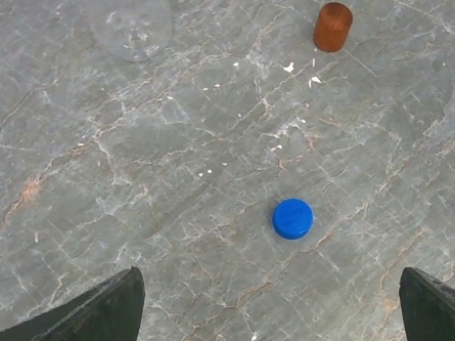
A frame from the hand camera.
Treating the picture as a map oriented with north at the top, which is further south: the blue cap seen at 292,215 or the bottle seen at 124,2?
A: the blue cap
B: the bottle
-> A
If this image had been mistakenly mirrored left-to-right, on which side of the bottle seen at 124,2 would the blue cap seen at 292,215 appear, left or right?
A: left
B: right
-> A
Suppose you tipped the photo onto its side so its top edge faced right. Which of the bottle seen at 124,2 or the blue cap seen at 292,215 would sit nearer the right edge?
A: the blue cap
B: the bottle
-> B
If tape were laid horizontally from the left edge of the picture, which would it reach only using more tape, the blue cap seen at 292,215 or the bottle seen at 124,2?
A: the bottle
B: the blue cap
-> B
